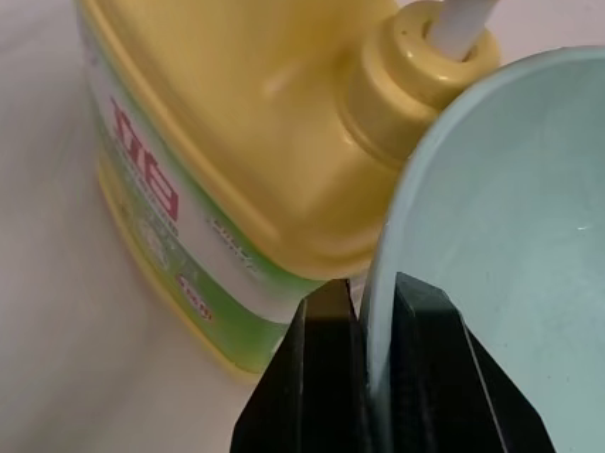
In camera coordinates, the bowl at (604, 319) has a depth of 14 centimetres.
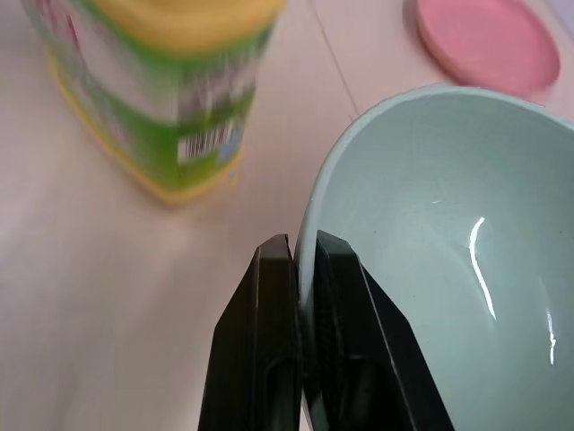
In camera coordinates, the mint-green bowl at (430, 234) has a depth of 14 centimetres.
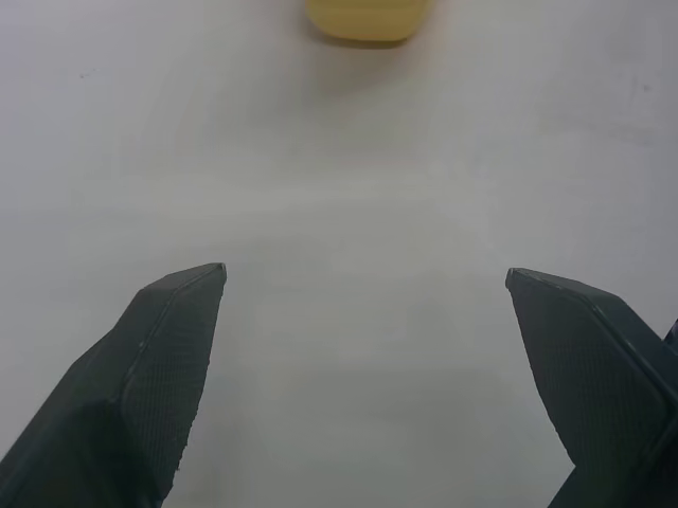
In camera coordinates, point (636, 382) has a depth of 6 centimetres.
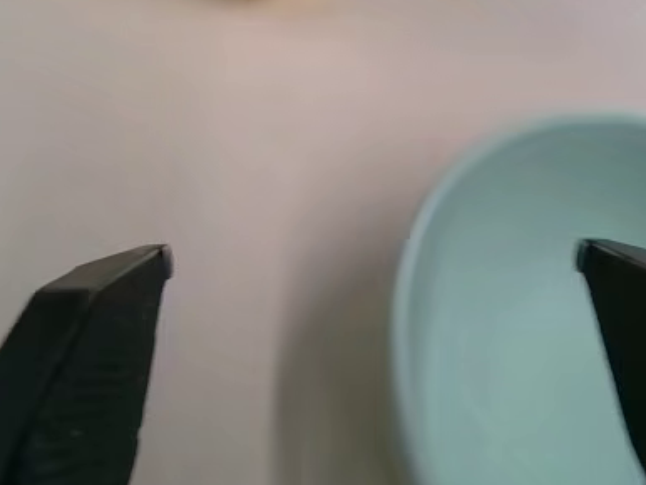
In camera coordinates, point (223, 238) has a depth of 16 centimetres.
